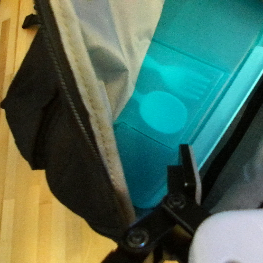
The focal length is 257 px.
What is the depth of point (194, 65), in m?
0.230
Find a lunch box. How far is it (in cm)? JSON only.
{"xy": [139, 156], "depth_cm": 23.0}
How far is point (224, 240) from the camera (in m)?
0.073
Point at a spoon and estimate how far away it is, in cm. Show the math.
Location: (163, 113)
Endpoints: (150, 126), (167, 92)
Apparent size = √((167 - 150)² + (126 - 92)²) = 38 px
True size ≈ 3.5 cm
Distance from the camera = focal length · true size / apparent size = 257 · 3.5 / 38 = 23.7 cm
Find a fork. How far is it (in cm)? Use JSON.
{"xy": [181, 83], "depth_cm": 23.1}
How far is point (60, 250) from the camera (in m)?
0.374
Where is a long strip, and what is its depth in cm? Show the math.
Location: (235, 107)
Endpoints: (221, 99), (239, 110)
Apparent size = √((239 - 221)² + (110 - 99)²) = 21 px
True size ≈ 1.8 cm
Distance from the camera = focal length · true size / apparent size = 257 · 1.8 / 21 = 22.0 cm
